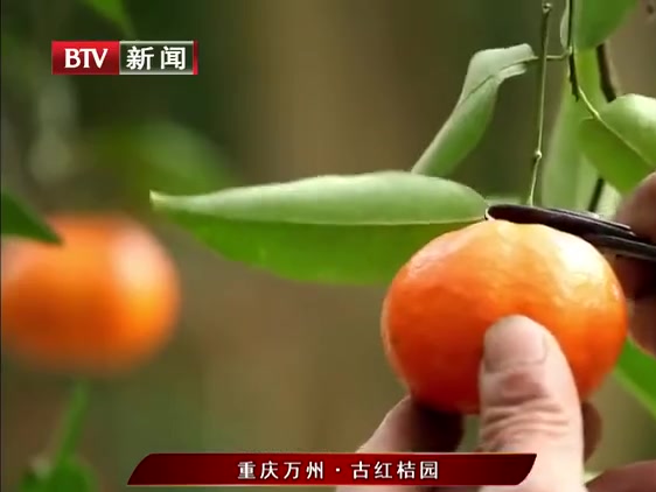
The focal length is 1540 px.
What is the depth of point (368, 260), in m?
0.325
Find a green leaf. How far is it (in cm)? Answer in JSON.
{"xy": [327, 223], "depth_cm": 32.1}
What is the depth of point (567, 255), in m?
0.304
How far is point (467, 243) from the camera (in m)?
0.304
